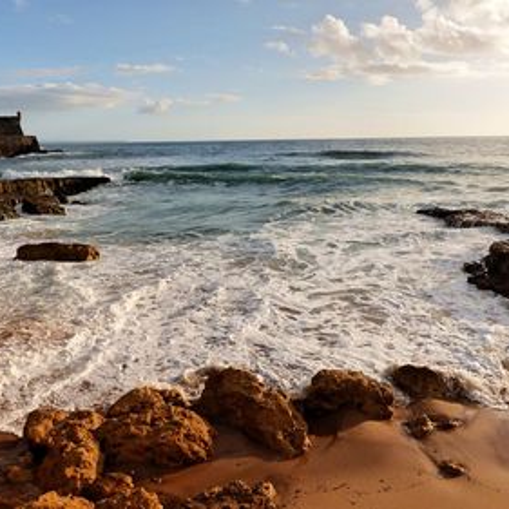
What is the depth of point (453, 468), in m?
3.994
